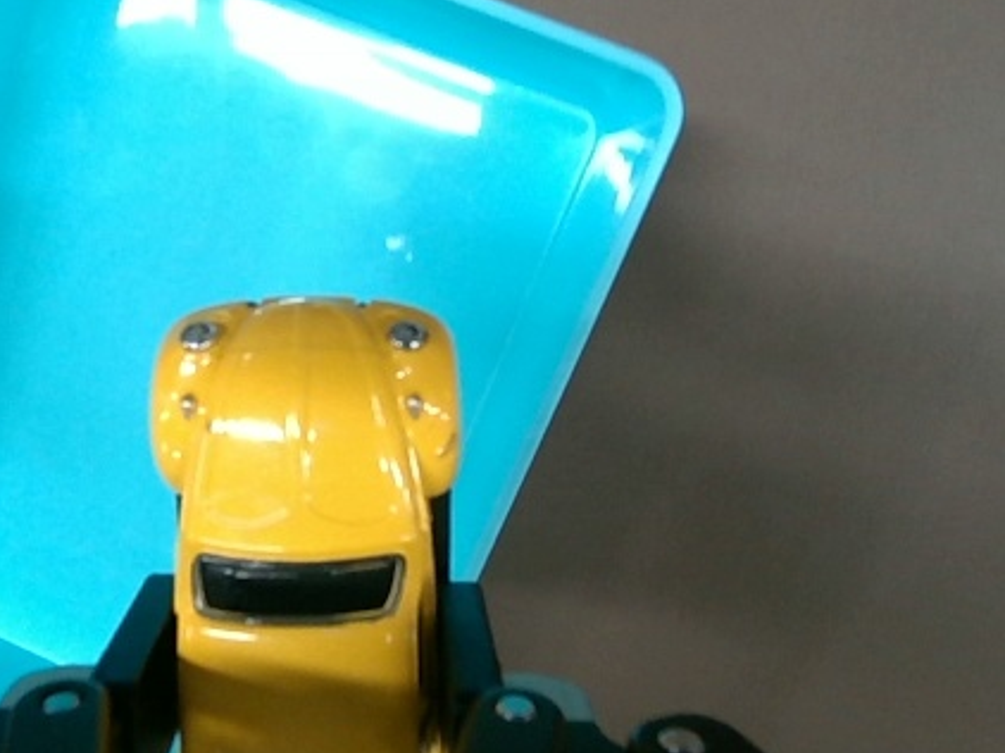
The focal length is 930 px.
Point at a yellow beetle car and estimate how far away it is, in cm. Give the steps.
Position in the image: (301, 411)
Endpoints: (175, 587), (434, 587)
Size in the image = 434 - 175 = 259 px
Physical size ≈ 3.7 cm
Distance from the camera = focal length × physical size / size in the image = 930 × 3.7 / 259 = 13.3 cm
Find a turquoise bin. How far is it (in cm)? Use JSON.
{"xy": [101, 101], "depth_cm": 36.0}
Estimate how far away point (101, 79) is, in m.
0.359
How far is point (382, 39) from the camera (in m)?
0.342
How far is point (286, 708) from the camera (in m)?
0.127
